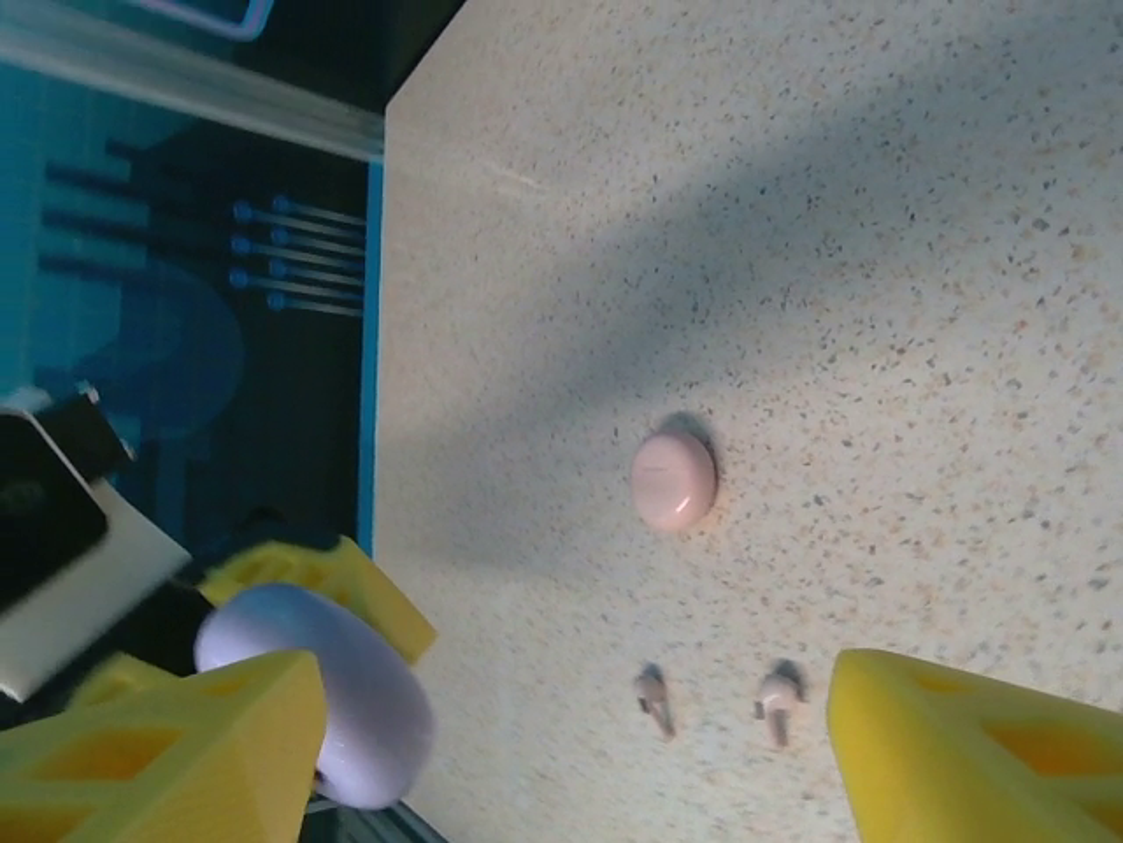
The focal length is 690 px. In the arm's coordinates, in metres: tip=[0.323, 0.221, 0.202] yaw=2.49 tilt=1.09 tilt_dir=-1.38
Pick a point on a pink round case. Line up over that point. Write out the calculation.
Pink round case: at (674, 480)
Where the gripper would land: (1105, 606)
Gap right in the picture ≈ -0.157 m
Gap up in the picture ≈ 0.050 m
Picture right, in the arm's axes = (cos(yaw), sin(yaw)) = (cos(2.49), sin(2.49)) = (-0.795, 0.606)
Picture up, in the arm's axes = (-sin(yaw), cos(yaw)) = (-0.606, -0.795)
Move = gap right · picture right + gap up · picture up = -0.157 · (-0.795, 0.606) + 0.050 · (-0.606, -0.795) = (0.095, -0.135) m
Target = tip + move = (0.323, 0.221) + (0.095, -0.135) = (0.418, 0.086) m
Distance to move = √(0.095² + (-0.135)²) = 0.165 m
Lined up to begin with (within 0.02 m)? 0.165 ≥ 0.02, so no
